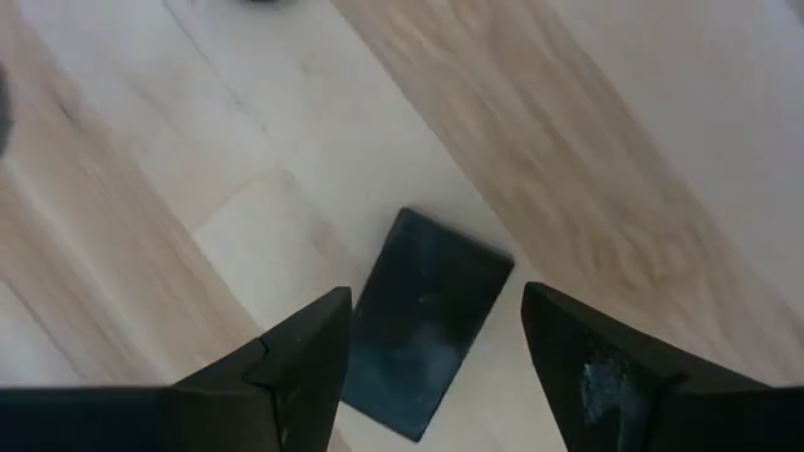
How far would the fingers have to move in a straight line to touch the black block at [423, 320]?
1.2 cm
